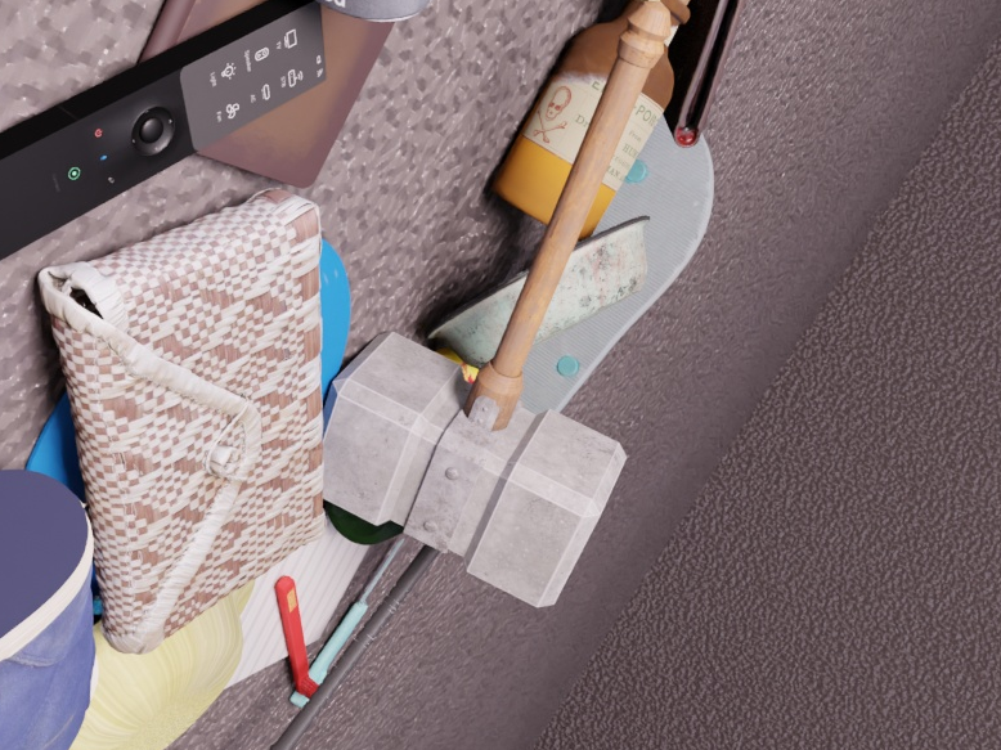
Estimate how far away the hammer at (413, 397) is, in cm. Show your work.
Edge pixels: (634, 12), (561, 589)
Physical span parallel to the image plane ≈ 30.5 cm
Span in pixels = √((634 − 561)² + (589 − 12)²) = 582 px
Focal length ≈ 1180 px
Distance from the camera = focal length × physical span / span in pixels = 1180 × 30.5 / 582 = 61.8 cm
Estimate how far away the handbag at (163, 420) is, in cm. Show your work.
Edge pixels: (160, 232), (160, 644)
Physical span parallel to the image plane ≈ 17.4 cm
Span in pixels = 644 − 232 = 412 px
Distance from the camera = focal length × physical span / span in pixels = 1180 × 17.4 / 412 = 49.8 cm
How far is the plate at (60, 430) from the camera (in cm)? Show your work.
Edge pixels: (24, 466), (348, 276)
Physical span parallel to the image plane ≈ 18.5 cm
Span in pixels = √((348 − 24)² + (466 − 276)²) = 376 px
Distance from the camera = focal length × physical span / span in pixels = 1180 × 18.5 / 376 = 58.1 cm
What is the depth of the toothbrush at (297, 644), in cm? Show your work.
Edge pixels: (281, 576), (307, 698)
Physical span parallel to the image plane ≈ 9.0 cm
Span in pixels = √((307 − 281)² + (698 − 576)²) = 125 px
Distance from the camera = focal length × physical span / span in pixels = 1180 × 9.0 / 125 = 85.0 cm
